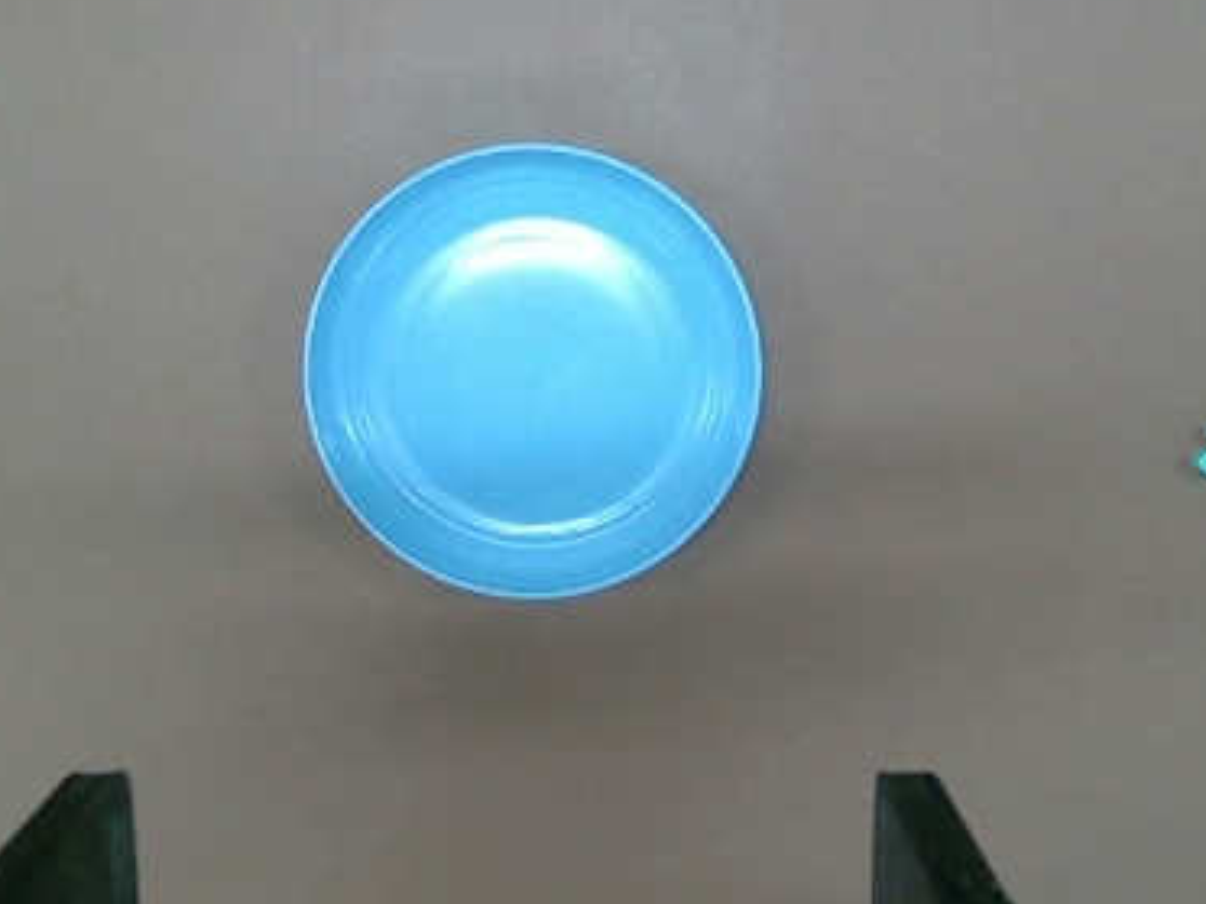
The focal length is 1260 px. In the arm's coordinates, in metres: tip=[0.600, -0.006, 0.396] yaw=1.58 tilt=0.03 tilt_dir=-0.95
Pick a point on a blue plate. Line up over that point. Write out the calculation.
Blue plate: at (530, 367)
Going straight down, the gripper lands at: (586, 371)
Gap right in the image ≈ -0.025 m
Gap up in the image ≈ 0.002 m
Image right, in the arm's axes = (cos(yaw), sin(yaw)) = (cos(1.58), sin(1.58)) = (-0.009, 1.000)
Image up, in the arm's axes = (-sin(yaw), cos(yaw)) = (-1.000, -0.009)
Move = gap right × image right + gap up × image up = -0.025 × (-0.009, 1.000) + 0.002 × (-1.000, -0.009) = (-0.002, -0.025) m
New position = tip + move = (0.600, -0.006) + (-0.002, -0.025) = (0.598, -0.031) m
Length of the move = √((-0.002)² + (-0.025)²) = 0.025 m
Lined up already (within 0.02 m)? 0.025 ≥ 0.02, so no
